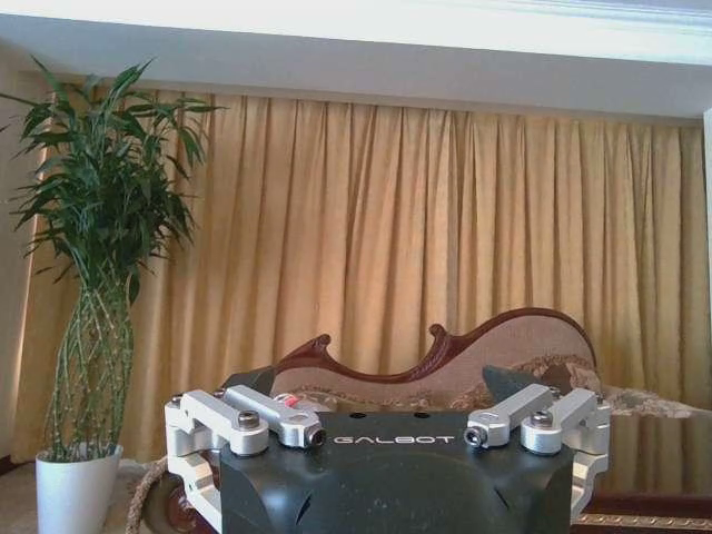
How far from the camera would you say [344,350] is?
2.685m

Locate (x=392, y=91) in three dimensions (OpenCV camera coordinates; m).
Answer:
(0.198, -1.052, 2.544)

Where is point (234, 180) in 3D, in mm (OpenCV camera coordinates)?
(-775, -576, 2744)

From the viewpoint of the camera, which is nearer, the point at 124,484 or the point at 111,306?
the point at 111,306

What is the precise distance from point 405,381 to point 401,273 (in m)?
0.820

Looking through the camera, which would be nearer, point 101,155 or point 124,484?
point 101,155

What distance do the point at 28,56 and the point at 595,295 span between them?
3.564m

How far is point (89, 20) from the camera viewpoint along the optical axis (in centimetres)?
198.6

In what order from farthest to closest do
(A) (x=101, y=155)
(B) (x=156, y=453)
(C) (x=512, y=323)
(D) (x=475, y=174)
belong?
1. (D) (x=475, y=174)
2. (B) (x=156, y=453)
3. (C) (x=512, y=323)
4. (A) (x=101, y=155)

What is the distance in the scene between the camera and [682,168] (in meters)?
2.891

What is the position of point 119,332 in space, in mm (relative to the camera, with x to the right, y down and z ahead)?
(-1082, 270, 1979)

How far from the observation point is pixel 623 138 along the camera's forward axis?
9.577ft

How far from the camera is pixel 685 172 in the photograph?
2.888 m

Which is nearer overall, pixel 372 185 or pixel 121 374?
pixel 121 374

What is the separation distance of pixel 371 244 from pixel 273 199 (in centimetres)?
67.4

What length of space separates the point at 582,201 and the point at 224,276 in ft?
7.690

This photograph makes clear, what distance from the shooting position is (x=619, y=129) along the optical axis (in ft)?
9.615

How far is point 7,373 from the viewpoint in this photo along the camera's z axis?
2.493 m

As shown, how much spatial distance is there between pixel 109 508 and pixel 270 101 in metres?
2.429

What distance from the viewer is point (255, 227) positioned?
2.725 metres

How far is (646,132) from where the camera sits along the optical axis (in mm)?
2944

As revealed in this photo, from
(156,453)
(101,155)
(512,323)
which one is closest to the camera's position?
(101,155)

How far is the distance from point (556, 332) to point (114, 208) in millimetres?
2159
